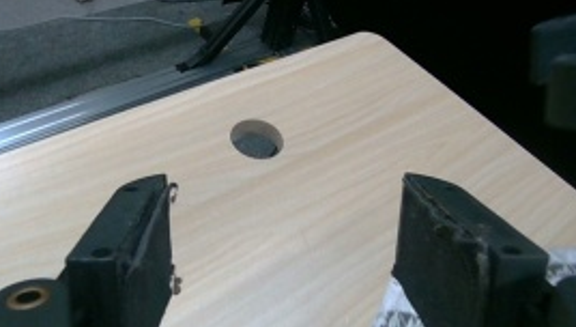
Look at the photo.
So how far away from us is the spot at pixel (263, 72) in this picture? 496 millimetres from the camera.
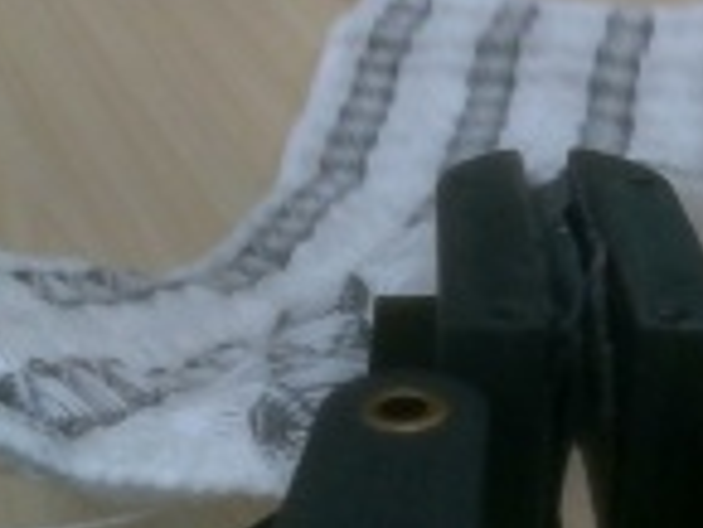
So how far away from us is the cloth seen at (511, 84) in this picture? 302 millimetres from the camera.
